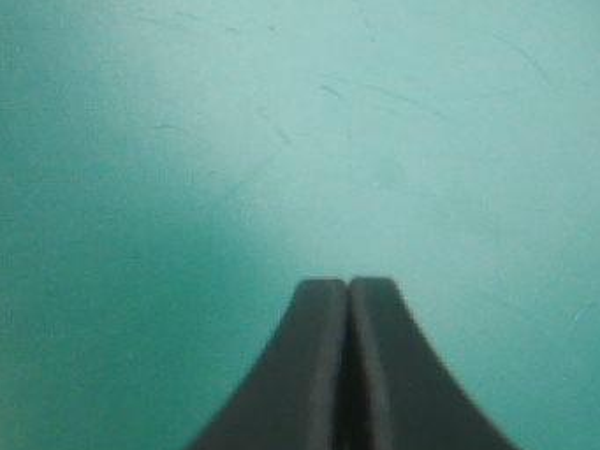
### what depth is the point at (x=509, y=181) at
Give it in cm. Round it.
33

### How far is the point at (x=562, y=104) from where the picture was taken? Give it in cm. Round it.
33

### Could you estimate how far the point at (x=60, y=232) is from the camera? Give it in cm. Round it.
31

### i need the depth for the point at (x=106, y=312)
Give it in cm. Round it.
32

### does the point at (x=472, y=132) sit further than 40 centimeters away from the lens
No.

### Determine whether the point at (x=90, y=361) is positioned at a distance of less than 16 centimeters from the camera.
No.

